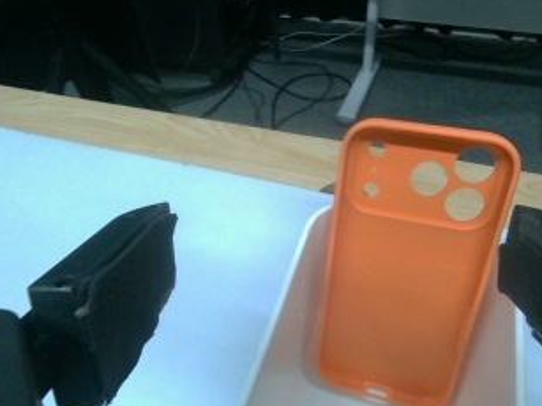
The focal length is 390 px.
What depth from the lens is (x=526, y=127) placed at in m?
1.36

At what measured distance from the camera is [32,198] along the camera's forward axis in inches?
14.31

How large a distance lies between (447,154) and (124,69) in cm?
156.4

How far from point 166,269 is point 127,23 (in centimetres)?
150.7

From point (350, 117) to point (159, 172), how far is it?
1178mm

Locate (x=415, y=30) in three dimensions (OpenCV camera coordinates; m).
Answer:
(0.742, -0.881, 1.905)

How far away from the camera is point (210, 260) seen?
29.7cm

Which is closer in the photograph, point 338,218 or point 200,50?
point 338,218

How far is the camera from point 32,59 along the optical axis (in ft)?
4.46

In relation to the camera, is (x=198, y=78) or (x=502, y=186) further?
(x=198, y=78)

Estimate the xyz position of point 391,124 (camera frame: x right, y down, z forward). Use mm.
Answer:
(53, -35, 166)

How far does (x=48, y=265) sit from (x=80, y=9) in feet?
4.46

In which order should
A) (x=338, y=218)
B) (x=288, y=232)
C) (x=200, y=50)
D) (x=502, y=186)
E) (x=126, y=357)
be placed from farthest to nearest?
(x=200, y=50), (x=288, y=232), (x=338, y=218), (x=502, y=186), (x=126, y=357)

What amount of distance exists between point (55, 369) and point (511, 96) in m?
1.81

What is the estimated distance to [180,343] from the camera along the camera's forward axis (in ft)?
0.84

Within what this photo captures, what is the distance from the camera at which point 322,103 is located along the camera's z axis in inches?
61.68

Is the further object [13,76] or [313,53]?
[313,53]

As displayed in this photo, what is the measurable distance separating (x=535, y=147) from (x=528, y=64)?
1.926 feet

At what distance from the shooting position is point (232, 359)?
0.24 m

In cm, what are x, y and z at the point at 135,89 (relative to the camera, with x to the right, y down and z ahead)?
(-50.9, -43.0, 148.1)

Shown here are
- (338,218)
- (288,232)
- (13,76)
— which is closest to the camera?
(338,218)

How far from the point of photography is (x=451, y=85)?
1.58 meters

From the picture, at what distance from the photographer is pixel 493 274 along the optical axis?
0.575 feet
